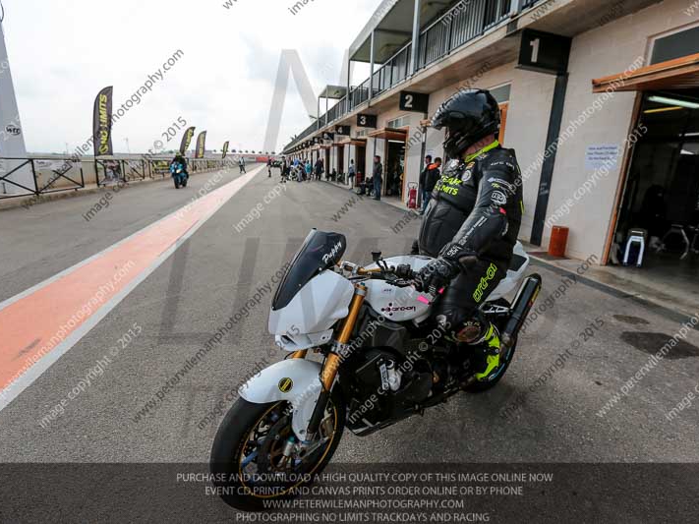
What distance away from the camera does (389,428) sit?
2.53 m

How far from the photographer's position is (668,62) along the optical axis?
15.9 ft

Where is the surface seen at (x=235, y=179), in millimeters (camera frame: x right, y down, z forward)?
(-9386, -6838, 31897)

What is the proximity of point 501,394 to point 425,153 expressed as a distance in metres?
13.1

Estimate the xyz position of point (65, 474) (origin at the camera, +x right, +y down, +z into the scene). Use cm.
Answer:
(-153, 114, 211)

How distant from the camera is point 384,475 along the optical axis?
7.04 feet

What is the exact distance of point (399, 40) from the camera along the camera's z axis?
862 inches

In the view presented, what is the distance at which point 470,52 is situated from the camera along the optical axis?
9312 mm

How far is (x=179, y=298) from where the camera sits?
4774mm

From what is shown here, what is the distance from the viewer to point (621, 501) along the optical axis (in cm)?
197

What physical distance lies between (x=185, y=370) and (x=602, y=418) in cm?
321

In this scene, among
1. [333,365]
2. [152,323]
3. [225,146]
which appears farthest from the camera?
[225,146]

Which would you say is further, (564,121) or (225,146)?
(225,146)

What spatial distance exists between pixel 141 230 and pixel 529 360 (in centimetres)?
861

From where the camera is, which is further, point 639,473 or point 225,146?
point 225,146

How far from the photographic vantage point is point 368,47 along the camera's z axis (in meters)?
23.6

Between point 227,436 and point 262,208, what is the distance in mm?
11932

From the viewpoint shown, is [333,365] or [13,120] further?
[13,120]

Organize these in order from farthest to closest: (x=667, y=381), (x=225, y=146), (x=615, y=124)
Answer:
1. (x=225, y=146)
2. (x=615, y=124)
3. (x=667, y=381)

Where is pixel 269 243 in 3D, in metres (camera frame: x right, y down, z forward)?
(-1.64, -0.39, 7.95)

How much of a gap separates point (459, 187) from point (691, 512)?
6.97 feet

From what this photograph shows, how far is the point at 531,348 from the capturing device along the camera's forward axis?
3.64 metres

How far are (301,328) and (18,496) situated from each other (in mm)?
1708
